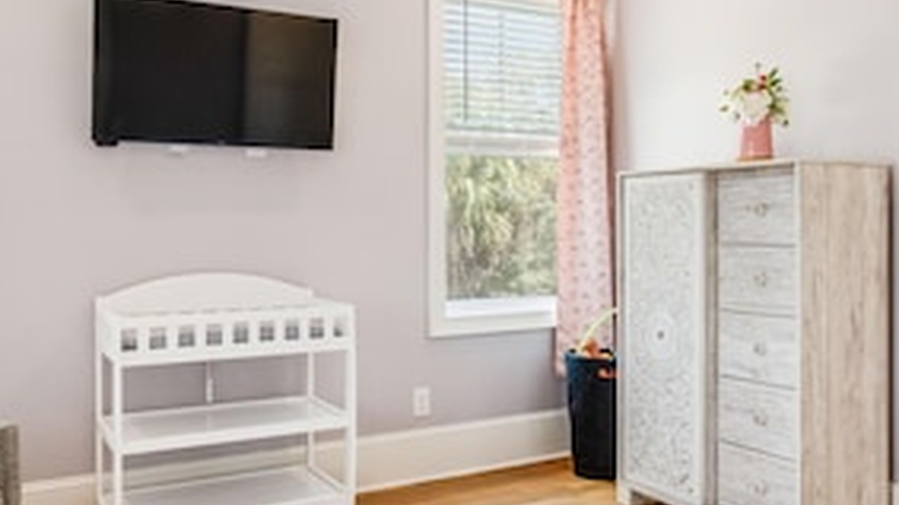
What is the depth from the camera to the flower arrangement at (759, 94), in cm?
326.0
